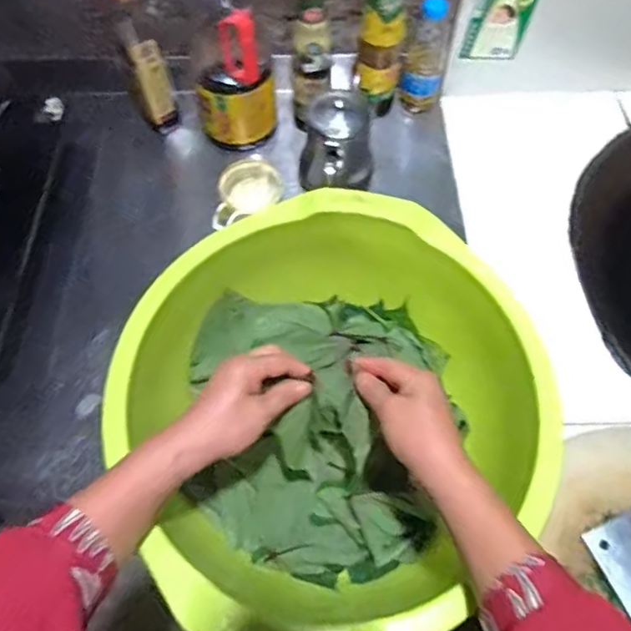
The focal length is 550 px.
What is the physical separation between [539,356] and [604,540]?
22.2 cm

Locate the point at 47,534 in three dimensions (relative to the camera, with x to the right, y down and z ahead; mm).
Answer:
(-176, 143, 377)

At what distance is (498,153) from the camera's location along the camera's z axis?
2.893ft

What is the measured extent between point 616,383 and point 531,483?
0.315 metres

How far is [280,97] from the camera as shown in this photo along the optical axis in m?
0.847

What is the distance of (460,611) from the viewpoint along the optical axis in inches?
16.62

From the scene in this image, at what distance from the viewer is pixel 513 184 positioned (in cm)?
84.9

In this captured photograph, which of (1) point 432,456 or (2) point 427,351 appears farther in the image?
(2) point 427,351

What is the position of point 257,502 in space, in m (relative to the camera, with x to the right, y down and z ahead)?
(-0.060, 0.193, 0.596)

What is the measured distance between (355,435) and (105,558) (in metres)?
0.224

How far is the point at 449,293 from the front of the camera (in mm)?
610

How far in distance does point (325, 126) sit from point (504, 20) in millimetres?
333

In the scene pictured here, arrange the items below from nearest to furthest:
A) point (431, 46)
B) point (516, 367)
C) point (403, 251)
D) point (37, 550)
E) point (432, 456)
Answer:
point (37, 550) → point (432, 456) → point (516, 367) → point (403, 251) → point (431, 46)

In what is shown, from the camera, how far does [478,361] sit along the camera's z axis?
1.973 feet

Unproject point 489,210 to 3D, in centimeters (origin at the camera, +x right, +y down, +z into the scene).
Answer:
(26.2, -15.9, 82.5)

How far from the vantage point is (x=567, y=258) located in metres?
0.770

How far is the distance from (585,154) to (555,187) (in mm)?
84

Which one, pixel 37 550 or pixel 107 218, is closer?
pixel 37 550

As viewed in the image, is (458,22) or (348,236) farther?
(458,22)

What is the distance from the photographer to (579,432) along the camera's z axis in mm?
667

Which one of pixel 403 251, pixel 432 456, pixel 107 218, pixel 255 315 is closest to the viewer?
pixel 432 456

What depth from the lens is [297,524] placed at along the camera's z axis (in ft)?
1.984

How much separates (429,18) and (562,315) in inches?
17.91
